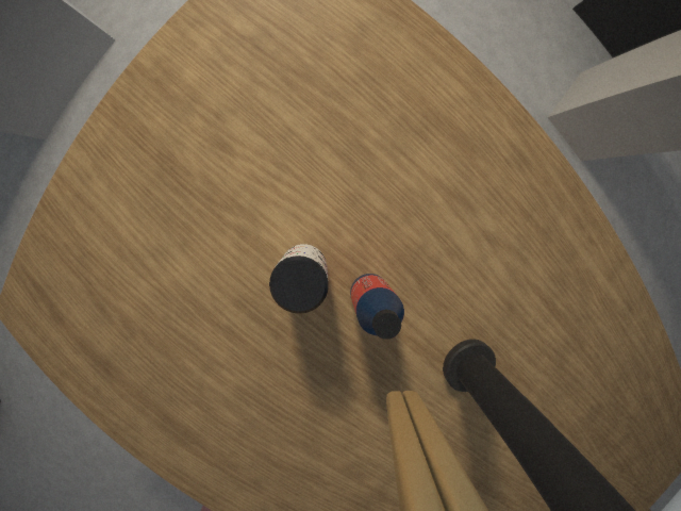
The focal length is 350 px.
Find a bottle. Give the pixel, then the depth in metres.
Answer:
[377,306], 0.390 metres

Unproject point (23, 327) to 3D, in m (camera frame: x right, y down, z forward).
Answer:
(-0.632, 0.143, 0.492)

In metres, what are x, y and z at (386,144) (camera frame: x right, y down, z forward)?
(0.066, -0.159, 0.485)

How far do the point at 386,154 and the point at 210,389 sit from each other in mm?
461

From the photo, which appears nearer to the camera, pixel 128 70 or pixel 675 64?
pixel 128 70

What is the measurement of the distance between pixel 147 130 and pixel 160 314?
0.288 meters

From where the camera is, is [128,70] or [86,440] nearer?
[128,70]

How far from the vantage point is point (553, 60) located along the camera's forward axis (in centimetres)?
122.7

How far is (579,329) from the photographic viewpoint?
1.800 feet

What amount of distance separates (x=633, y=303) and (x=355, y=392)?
59.8cm

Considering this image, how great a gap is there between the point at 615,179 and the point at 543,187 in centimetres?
131.8

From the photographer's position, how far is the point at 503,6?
1.182 meters

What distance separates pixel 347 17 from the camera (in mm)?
453

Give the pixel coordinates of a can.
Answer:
(300, 279)

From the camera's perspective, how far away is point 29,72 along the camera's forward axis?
32.10 inches

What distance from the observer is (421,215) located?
50.3cm

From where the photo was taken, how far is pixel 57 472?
4.617ft

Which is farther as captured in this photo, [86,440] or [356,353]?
[86,440]

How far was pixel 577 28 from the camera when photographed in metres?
1.204
